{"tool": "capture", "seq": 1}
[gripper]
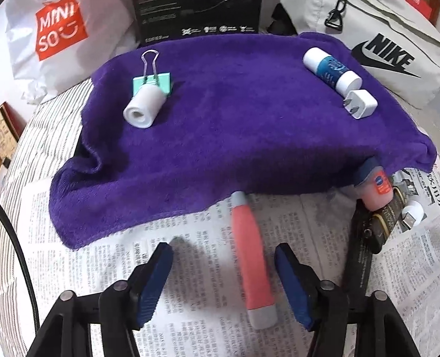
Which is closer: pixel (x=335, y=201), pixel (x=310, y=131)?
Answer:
pixel (x=335, y=201)
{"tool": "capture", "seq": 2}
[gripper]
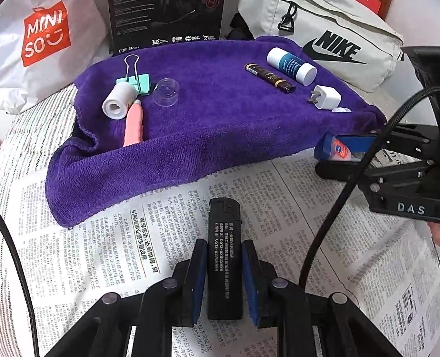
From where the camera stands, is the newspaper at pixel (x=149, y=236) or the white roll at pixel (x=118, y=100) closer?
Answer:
the newspaper
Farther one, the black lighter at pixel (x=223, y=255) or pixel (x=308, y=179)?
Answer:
pixel (x=308, y=179)
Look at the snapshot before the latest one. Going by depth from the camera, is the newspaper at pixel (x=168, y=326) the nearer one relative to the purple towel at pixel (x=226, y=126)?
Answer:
yes
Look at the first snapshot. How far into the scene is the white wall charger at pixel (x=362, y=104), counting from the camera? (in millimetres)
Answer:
around 159 mm
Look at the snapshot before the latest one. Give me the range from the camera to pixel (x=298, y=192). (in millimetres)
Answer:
around 132 mm
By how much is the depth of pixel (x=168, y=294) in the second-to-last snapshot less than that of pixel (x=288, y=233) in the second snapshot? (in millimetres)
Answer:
28 mm
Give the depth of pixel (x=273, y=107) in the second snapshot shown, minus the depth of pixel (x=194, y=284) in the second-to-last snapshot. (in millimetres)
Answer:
102 mm
